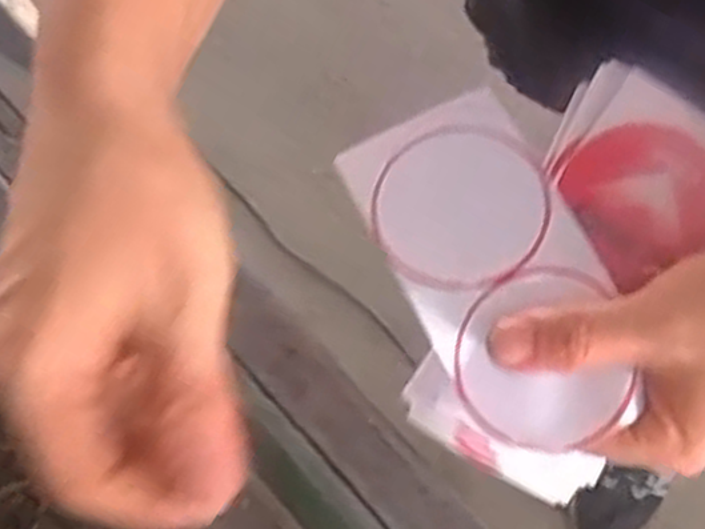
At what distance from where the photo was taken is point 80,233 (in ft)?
1.039

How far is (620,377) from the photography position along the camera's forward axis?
0.353 m

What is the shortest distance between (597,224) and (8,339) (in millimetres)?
206

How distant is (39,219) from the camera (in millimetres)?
324

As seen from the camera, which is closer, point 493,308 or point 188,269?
point 188,269

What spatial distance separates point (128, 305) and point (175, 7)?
0.344ft

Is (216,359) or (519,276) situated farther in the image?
(519,276)

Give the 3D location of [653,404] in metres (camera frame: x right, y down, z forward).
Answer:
(0.109, 0.051, 0.348)

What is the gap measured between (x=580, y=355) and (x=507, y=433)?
1.70 inches

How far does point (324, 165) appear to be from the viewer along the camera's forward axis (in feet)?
5.280

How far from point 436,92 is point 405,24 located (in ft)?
0.396

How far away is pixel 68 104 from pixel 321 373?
0.807 ft

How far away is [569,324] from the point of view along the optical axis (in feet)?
1.124

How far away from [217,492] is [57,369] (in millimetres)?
61

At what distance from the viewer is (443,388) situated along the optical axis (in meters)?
0.385

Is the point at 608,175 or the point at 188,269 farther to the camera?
the point at 608,175

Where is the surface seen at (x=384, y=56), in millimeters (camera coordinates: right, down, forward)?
(56, -339, 1629)

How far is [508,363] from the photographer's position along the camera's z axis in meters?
0.352

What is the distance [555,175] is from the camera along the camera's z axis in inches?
14.75

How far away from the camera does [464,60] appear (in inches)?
65.08

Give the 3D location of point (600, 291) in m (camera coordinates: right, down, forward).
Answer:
(0.092, 0.010, 0.358)
